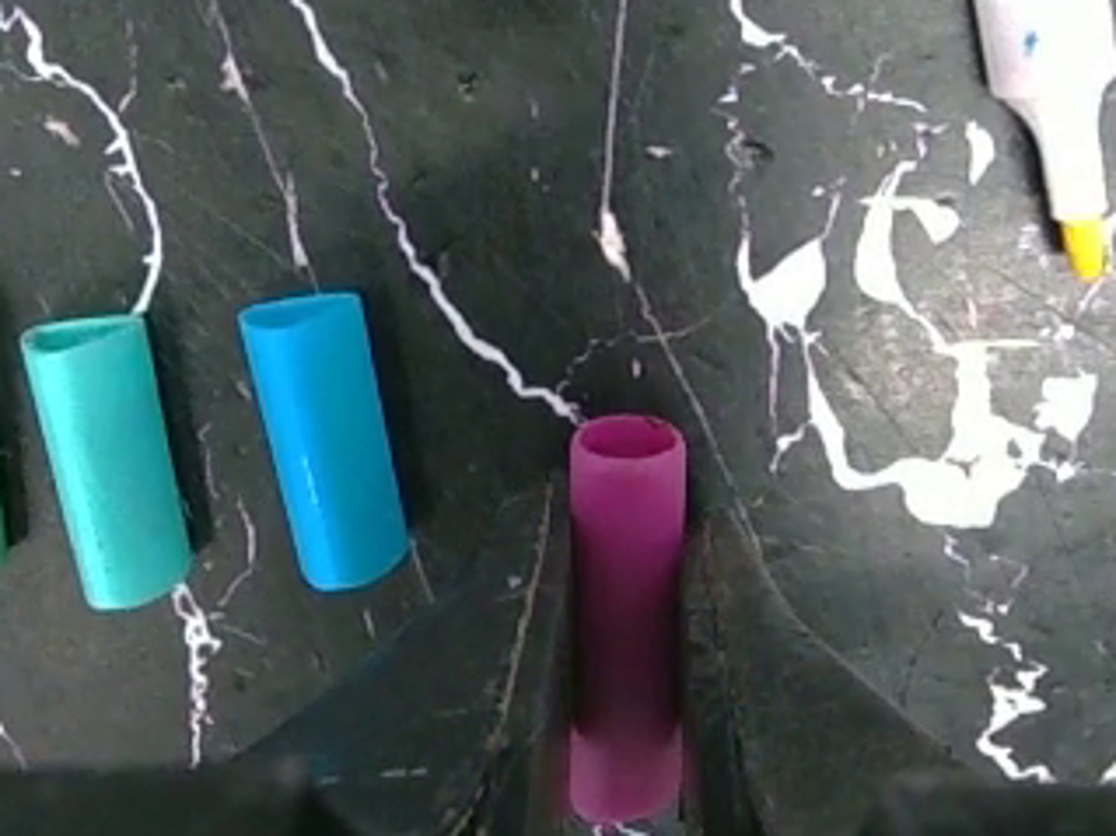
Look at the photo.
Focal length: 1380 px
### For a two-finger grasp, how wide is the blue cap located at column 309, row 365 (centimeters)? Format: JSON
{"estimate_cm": 1.1}

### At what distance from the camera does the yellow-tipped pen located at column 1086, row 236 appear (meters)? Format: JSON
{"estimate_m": 0.139}

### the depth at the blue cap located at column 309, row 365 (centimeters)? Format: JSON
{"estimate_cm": 14.0}

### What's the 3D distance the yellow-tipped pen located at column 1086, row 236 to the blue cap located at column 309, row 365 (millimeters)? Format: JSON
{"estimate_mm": 80}

